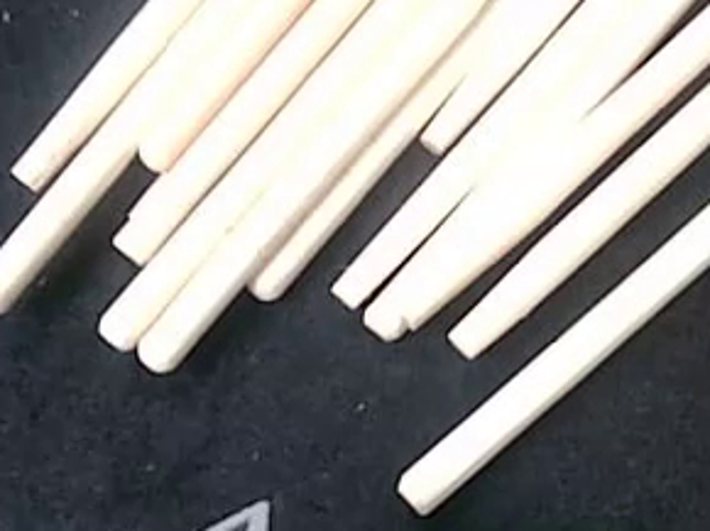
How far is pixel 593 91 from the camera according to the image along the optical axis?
0.15m

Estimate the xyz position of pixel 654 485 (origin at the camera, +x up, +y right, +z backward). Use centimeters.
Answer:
(-2.8, 3.8, -14.1)

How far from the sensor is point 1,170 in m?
0.17

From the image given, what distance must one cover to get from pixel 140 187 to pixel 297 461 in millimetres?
45

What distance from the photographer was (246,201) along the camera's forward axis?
15.3 cm

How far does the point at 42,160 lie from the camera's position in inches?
6.28

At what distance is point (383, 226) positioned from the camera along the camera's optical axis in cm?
15.4

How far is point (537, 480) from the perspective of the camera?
0.469 feet

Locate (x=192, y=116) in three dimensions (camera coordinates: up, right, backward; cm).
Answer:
(2.1, -2.3, -15.6)

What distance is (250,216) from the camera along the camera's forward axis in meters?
0.15

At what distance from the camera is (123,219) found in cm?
16.0

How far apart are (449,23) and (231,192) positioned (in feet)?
0.12

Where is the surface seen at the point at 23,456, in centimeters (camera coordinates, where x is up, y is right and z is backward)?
(-2.7, -4.7, -15.6)

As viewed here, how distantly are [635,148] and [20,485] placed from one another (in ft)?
0.32

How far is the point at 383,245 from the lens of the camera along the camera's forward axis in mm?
149

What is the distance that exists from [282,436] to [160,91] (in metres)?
0.05

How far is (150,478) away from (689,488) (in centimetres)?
7.2

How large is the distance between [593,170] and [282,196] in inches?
1.61
